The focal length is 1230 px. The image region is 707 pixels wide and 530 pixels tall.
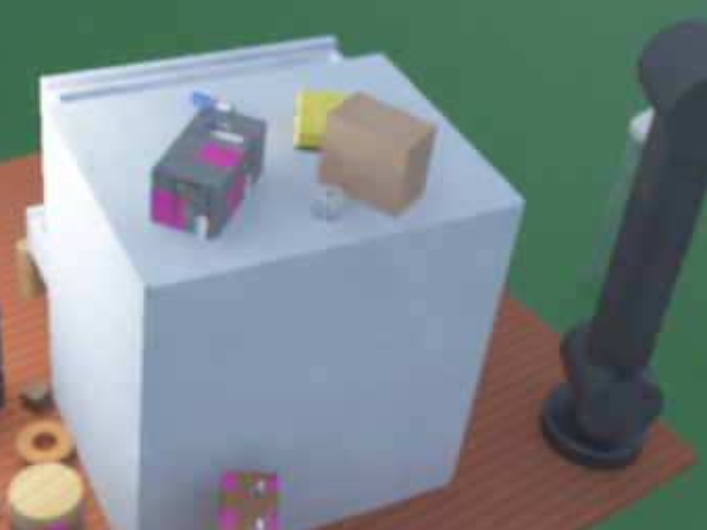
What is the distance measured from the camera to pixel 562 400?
1.676 m

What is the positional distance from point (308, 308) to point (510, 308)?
68.3 centimetres

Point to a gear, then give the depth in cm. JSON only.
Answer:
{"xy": [327, 202], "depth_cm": 122.0}

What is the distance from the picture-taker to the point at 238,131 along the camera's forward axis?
1223 millimetres

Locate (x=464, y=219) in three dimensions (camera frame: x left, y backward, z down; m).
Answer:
(-0.115, -1.271, -0.047)

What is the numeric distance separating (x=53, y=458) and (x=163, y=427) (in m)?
0.316

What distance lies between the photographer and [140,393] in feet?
3.973

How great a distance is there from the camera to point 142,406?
1222 mm

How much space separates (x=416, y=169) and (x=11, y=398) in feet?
2.220

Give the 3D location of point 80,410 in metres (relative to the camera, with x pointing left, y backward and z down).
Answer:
(0.329, -1.478, 0.175)

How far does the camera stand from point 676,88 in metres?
1.284

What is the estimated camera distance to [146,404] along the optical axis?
4.014 ft

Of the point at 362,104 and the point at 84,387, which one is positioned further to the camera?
the point at 84,387

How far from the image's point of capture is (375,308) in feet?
4.242

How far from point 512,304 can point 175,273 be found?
83.7 centimetres

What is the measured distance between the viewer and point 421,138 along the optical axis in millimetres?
1216
